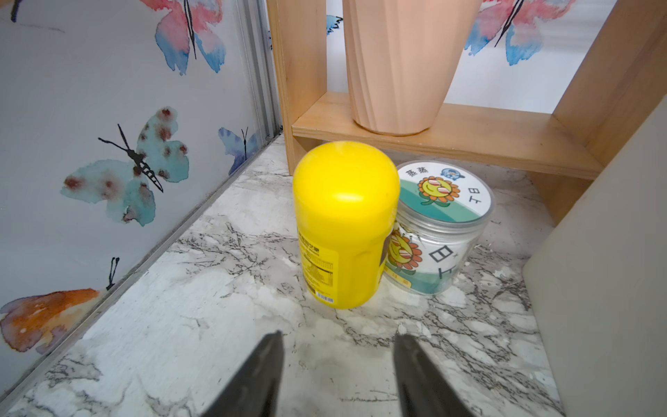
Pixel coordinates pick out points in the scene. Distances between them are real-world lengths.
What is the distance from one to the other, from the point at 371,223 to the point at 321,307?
0.101 m

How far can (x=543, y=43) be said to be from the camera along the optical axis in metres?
0.350

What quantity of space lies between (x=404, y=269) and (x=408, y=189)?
63 mm

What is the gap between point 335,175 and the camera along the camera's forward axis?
0.139 m

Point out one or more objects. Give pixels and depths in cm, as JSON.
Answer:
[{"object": "yellow bottle", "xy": [343, 223], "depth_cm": 13.3}, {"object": "wooden shelf", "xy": [451, 137], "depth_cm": 26.9}, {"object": "labelled jar", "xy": [444, 202], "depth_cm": 17.1}, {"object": "pot", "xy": [397, 65], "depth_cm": 21.5}]

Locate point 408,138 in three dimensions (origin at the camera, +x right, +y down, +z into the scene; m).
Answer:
(0.083, -0.077, 0.266)

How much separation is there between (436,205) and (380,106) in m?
0.129

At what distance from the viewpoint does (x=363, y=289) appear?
177 mm

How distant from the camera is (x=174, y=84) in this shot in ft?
1.000

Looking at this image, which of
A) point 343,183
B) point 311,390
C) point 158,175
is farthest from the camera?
point 158,175

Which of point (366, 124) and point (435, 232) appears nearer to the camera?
point (435, 232)

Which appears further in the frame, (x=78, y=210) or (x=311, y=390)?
(x=78, y=210)

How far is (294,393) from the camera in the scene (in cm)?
15.7

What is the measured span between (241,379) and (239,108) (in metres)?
0.447

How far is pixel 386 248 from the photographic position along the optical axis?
16.8 cm

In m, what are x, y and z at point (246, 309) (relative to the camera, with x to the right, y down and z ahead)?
(-0.077, 0.079, 0.200)

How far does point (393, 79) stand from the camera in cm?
22.4

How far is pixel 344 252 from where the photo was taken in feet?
0.474
